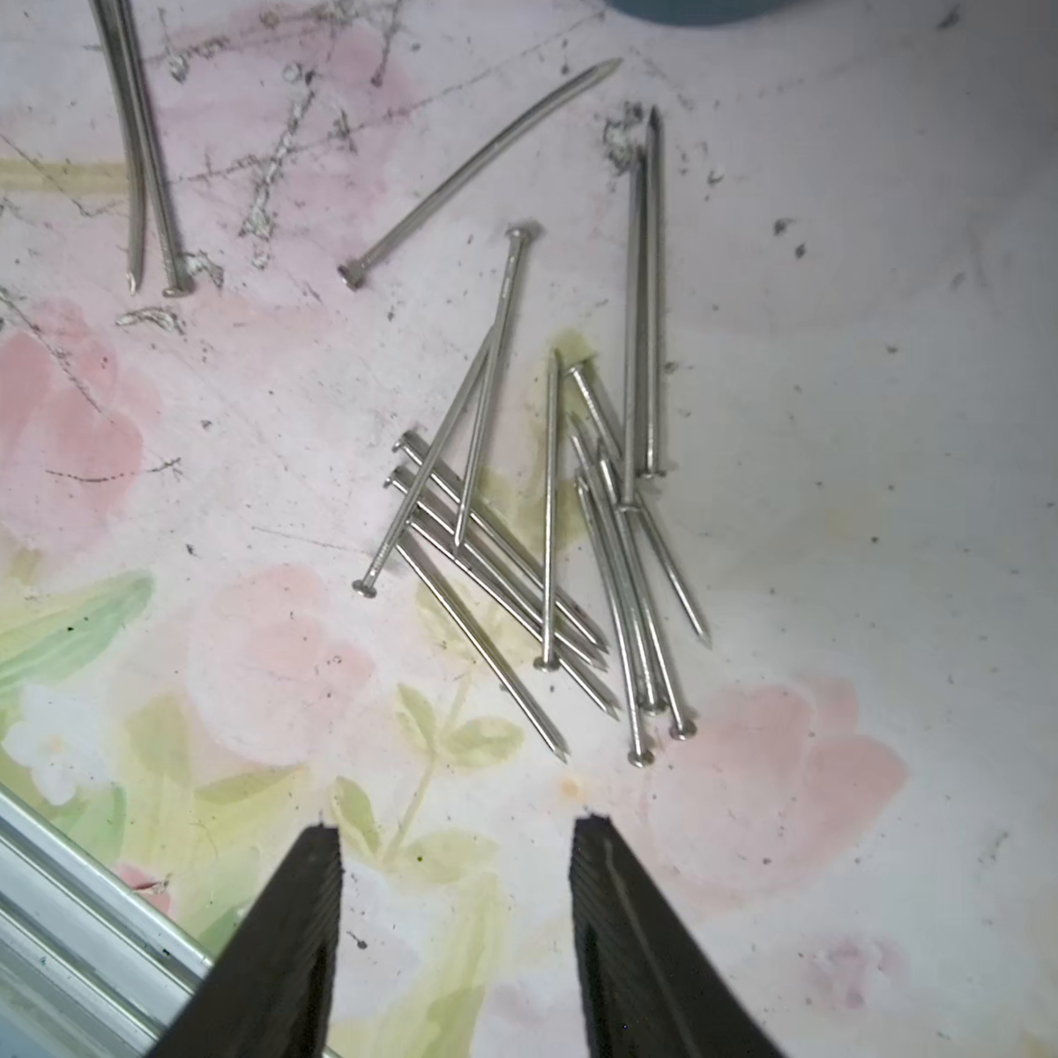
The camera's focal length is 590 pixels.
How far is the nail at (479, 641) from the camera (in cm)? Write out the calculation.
Actual size ≈ 7.3 cm
Edge pixels: (401, 540), (568, 757)
Apparent size = √((568 − 401)² + (757 − 540)²) = 274 px
Distance from the camera = focal length × actual size / apparent size = 590 × 7.3 / 274 = 15.7 cm
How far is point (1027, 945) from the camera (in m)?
0.150
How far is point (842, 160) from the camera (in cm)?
12.4
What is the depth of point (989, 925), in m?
0.151
